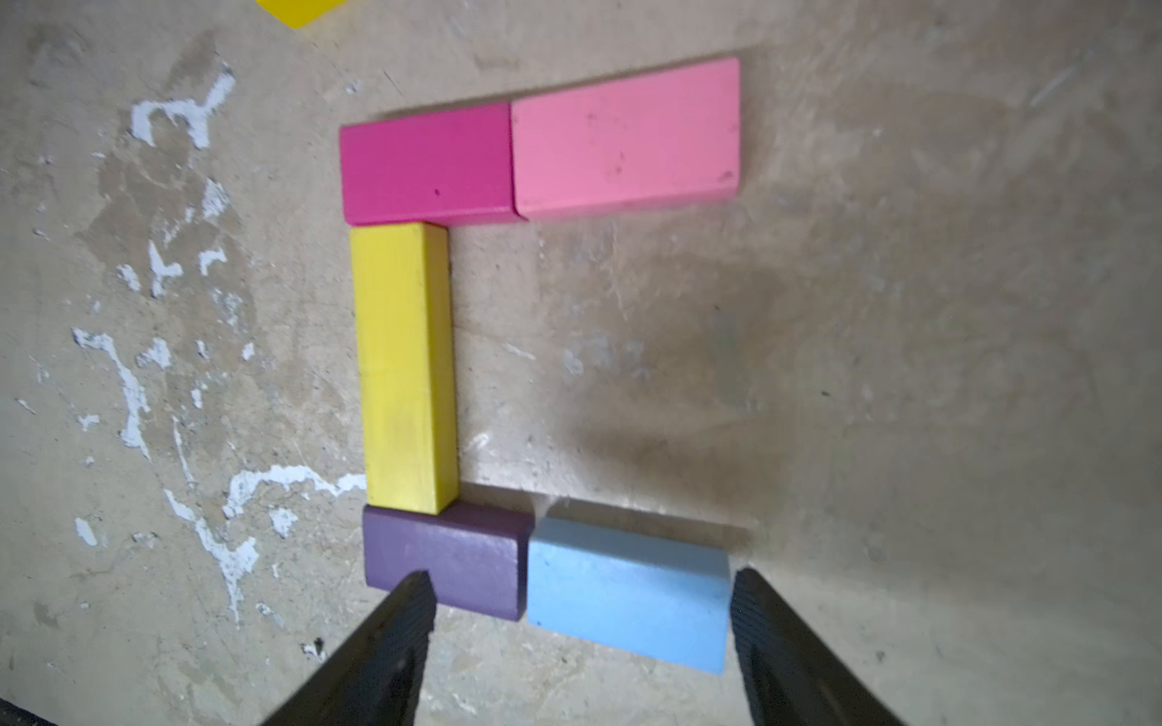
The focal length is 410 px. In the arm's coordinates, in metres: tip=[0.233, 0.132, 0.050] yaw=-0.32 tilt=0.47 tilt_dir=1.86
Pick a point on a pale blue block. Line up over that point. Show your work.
Pale blue block: at (635, 593)
Where the gripper would land: (613, 520)
Gap right in the image ~ 0.009 m
Gap up in the image ~ -0.016 m
Image right, in the arm's axes = (cos(yaw), sin(yaw)) = (cos(-0.32), sin(-0.32)) = (0.949, -0.315)
Image up, in the arm's axes = (-sin(yaw), cos(yaw)) = (0.315, 0.949)
Move = gap right * image right + gap up * image up = 0.009 * (0.949, -0.315) + (-0.016) * (0.315, 0.949) = (0.004, -0.018) m
Goal = tip + move = (0.233, 0.132) + (0.004, -0.018) = (0.237, 0.114) m
Distance to move = sqrt(0.004**2 + (-0.018)**2) = 0.018 m
Lined up already (within 0.02 m)? 0.018 < 0.02, so yes
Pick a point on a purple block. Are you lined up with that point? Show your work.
Purple block: at (469, 546)
Where the gripper would land: (613, 520)
Gap right in the image ~ -0.047 m
Gap up in the image ~ -0.009 m
Image right, in the arm's axes = (cos(yaw), sin(yaw)) = (cos(-0.32), sin(-0.32)) = (0.949, -0.315)
Image up, in the arm's axes = (-sin(yaw), cos(yaw)) = (0.315, 0.949)
Move = gap right * image right + gap up * image up = -0.047 * (0.949, -0.315) + (-0.009) * (0.315, 0.949) = (-0.047, 0.006) m
Goal = tip + move = (0.233, 0.132) + (-0.047, 0.006) = (0.186, 0.138) m
Distance to move = sqrt((-0.047)**2 + 0.006**2) = 0.047 m
Lined up (within 0.02 m)? 0.047 >= 0.02, so no
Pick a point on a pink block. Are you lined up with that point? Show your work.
Pink block: at (635, 142)
Where the gripper would land: (613, 520)
Gap right in the image ~ 0.007 m
Gap up in the image ~ 0.102 m
Image right, in the arm's axes = (cos(yaw), sin(yaw)) = (cos(-0.32), sin(-0.32)) = (0.949, -0.315)
Image up, in the arm's axes = (-sin(yaw), cos(yaw)) = (0.315, 0.949)
Move = gap right * image right + gap up * image up = 0.007 * (0.949, -0.315) + 0.102 * (0.315, 0.949) = (0.039, 0.095) m
Goal = tip + move = (0.233, 0.132) + (0.039, 0.095) = (0.272, 0.227) m
Distance to move = sqrt(0.039**2 + 0.095**2) = 0.103 m
Lined up (within 0.02 m)? 0.103 >= 0.02, so no
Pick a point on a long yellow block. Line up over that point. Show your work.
Long yellow block: at (397, 253)
Where the gripper would land: (613, 520)
Gap right in the image ~ -0.068 m
Gap up in the image ~ 0.079 m
Image right, in the arm's axes = (cos(yaw), sin(yaw)) = (cos(-0.32), sin(-0.32)) = (0.949, -0.315)
Image up, in the arm's axes = (-sin(yaw), cos(yaw)) = (0.315, 0.949)
Move = gap right * image right + gap up * image up = -0.068 * (0.949, -0.315) + 0.079 * (0.315, 0.949) = (-0.040, 0.096) m
Goal = tip + move = (0.233, 0.132) + (-0.040, 0.096) = (0.193, 0.228) m
Distance to move = sqrt((-0.040)**2 + 0.096**2) = 0.104 m
Lined up already (within 0.02 m)? 0.104 >= 0.02, so no
